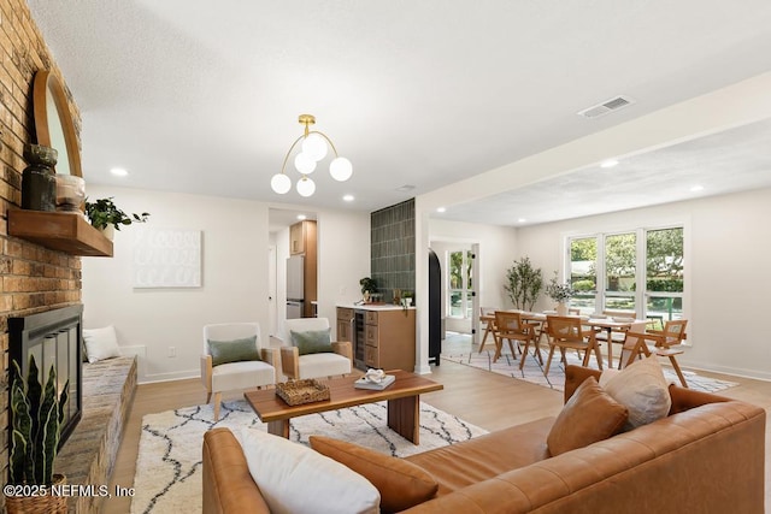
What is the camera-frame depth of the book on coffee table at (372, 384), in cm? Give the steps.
Edges: (354, 385), (395, 380)
Physical span across the view ≈ 31.2 cm
Apparent span = √((395 − 354)² + (385 − 380)²) = 41 px
Focal length ≈ 400 px
Distance from the camera = focal length × physical span ÷ apparent span = 400 × 31.2 ÷ 41 = 304.4 cm
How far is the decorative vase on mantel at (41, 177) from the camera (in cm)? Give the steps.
Edges: (39, 145), (38, 211)
Physical span across the view ≈ 25.9 cm
Apparent span = √((39 − 38)² + (211 − 145)²) = 66 px
Distance from the camera = focal length × physical span ÷ apparent span = 400 × 25.9 ÷ 66 = 157.0 cm
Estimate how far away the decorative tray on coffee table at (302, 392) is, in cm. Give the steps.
Edges: (276, 395), (328, 386)
Physical span across the view ≈ 35.3 cm
Apparent span = √((328 − 276)² + (395 − 386)²) = 53 px
Distance from the camera = focal length × physical span ÷ apparent span = 400 × 35.3 ÷ 53 = 266.4 cm
